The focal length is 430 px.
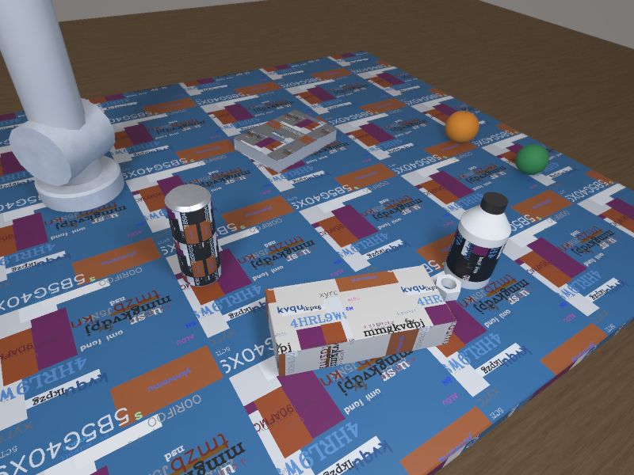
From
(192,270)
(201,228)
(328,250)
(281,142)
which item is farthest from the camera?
(281,142)

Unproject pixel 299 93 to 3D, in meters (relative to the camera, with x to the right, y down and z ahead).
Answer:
(-0.042, -0.354, 1.055)

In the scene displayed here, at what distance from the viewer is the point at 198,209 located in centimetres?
49.2

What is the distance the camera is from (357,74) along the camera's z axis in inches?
45.83

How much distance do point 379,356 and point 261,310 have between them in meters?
0.16

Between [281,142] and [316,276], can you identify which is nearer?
[316,276]

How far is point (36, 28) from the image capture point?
52.8cm

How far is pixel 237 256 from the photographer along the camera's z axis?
621 mm

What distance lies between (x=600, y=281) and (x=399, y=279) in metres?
0.31

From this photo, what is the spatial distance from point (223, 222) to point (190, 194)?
0.17 metres

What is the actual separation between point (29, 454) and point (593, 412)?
4.937 ft

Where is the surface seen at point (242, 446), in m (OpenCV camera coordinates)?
(-0.074, 0.206, 0.424)

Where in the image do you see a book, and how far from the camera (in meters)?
(285, 140), 0.824 meters

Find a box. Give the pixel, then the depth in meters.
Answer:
[356, 319], 0.490 meters

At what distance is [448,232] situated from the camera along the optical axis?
684mm

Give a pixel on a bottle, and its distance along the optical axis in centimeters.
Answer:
(479, 241), 54.1 centimeters

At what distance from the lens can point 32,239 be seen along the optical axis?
2.061ft

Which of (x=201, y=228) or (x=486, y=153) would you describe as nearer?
(x=201, y=228)

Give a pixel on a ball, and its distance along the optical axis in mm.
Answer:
(532, 159), 785 mm

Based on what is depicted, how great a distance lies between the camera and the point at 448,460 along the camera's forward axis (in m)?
0.44

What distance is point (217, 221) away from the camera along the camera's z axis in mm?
678
